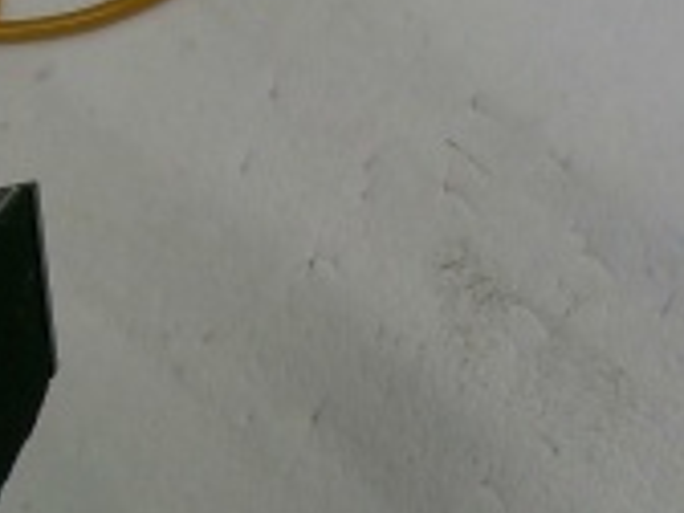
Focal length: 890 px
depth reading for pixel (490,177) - 19.6 centimeters
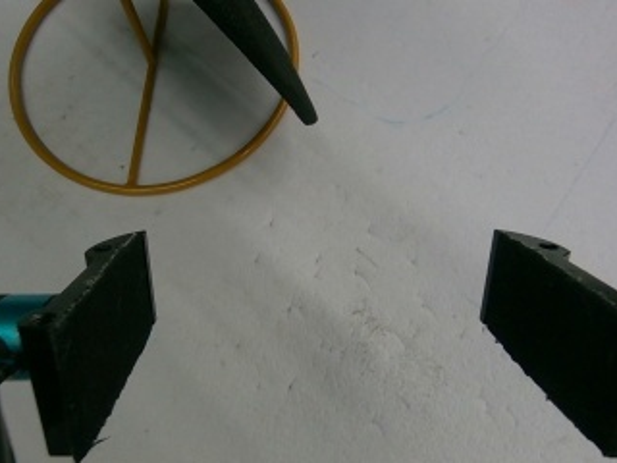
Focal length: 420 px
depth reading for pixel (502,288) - 10.0 centimeters
